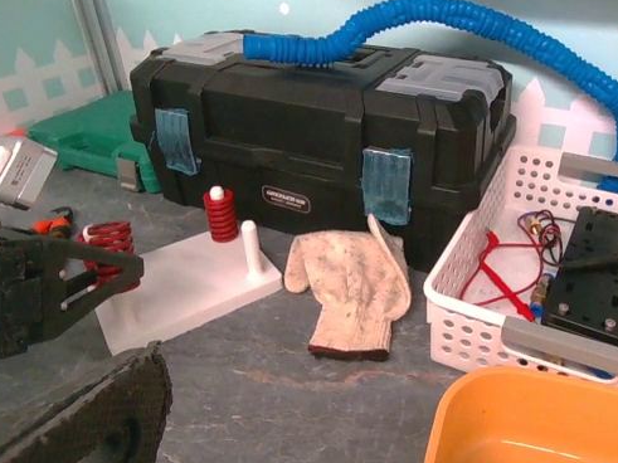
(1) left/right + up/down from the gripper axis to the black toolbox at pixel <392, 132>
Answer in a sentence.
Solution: It's 0.2 centimetres to the right and 6.7 centimetres down in the gripper's frame.
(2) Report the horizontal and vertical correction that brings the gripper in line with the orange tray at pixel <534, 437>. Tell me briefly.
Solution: That's 10.1 centimetres to the right and 22.4 centimetres down.
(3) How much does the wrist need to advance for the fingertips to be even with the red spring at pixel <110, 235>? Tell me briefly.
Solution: The red spring at pixel <110, 235>: 23.0 centimetres.
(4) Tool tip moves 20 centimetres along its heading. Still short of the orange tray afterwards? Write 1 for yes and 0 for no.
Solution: 0
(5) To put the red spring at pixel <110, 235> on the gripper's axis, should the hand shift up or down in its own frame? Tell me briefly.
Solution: Shift down.
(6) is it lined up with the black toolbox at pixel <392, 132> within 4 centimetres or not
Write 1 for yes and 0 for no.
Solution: 0
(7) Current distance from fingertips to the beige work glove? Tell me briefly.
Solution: Estimated at 34.1 centimetres.
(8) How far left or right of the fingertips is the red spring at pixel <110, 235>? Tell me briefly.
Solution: Should be 20.4 centimetres to the left.
